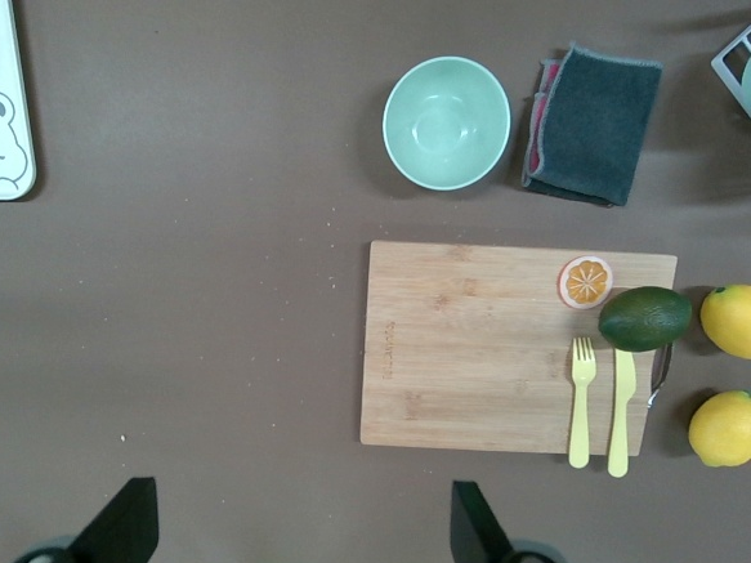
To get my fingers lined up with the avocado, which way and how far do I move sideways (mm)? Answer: right by 310 mm
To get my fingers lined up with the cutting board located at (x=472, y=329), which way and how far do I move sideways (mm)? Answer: right by 158 mm
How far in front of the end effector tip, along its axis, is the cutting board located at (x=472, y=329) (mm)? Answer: around 387 mm
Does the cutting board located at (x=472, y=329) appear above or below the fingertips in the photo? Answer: above
